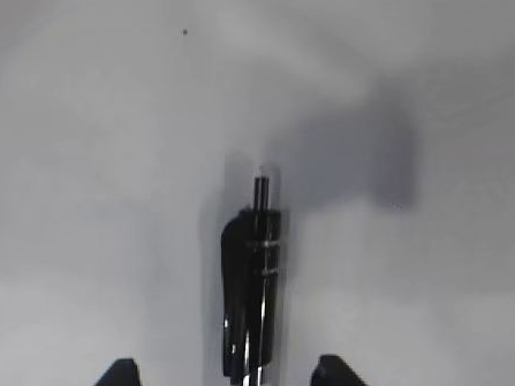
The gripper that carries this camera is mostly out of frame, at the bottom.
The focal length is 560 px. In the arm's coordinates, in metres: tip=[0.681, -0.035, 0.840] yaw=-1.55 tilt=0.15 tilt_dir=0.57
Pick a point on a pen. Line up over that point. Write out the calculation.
Pen: pixel (251, 235)
Going straight down, the gripper lands at: (228, 310)
Error right in the picture ~ 0.006 m
Error up in the picture ~ 0.021 m
Picture right, in the arm's axes = (cos(yaw), sin(yaw)) = (cos(-1.55), sin(-1.55)) = (0.021, -1.000)
Picture up, in the arm's axes = (-sin(yaw), cos(yaw)) = (1.000, 0.021)
Move = error right * picture right + error up * picture up = 0.006 * (0.021, -1.000) + 0.021 * (1.000, 0.021) = (0.021, -0.006) m
Target = tip + move = (0.681, -0.035) + (0.021, -0.006) = (0.702, -0.041) m
Distance to move = sqrt(0.021**2 + (-0.006)**2) = 0.022 m
Already lined up (within 0.02 m)? 0.022 >= 0.02, so no
